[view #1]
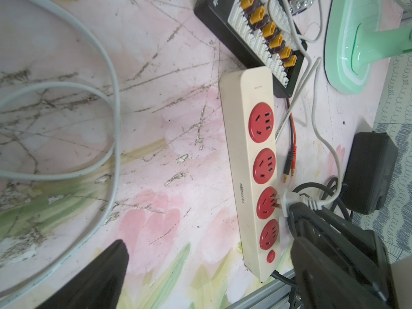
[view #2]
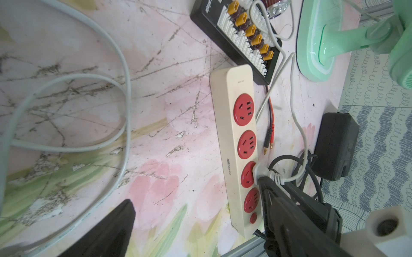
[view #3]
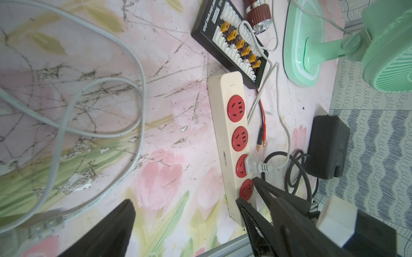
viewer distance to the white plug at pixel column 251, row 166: 0.24 m
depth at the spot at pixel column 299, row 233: 0.07 m
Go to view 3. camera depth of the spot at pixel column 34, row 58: 0.11 m
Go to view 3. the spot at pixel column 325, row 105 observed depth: 0.56 m
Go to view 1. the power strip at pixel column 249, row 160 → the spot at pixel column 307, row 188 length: 0.23 m
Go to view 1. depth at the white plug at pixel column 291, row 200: 0.19 m
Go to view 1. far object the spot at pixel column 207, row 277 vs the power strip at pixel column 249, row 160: the spot at pixel column 207, row 277
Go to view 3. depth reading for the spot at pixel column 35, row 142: 0.12 m
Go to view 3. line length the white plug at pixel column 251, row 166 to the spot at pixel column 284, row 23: 0.30 m
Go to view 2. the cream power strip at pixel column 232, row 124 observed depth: 0.17 m
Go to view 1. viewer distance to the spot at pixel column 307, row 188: 0.33 m
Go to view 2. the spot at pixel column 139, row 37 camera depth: 0.12 m
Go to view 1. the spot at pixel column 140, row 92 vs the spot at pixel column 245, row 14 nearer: the spot at pixel column 140, row 92
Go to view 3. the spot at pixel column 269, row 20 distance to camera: 0.23 m
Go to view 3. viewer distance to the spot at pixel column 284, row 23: 0.32 m
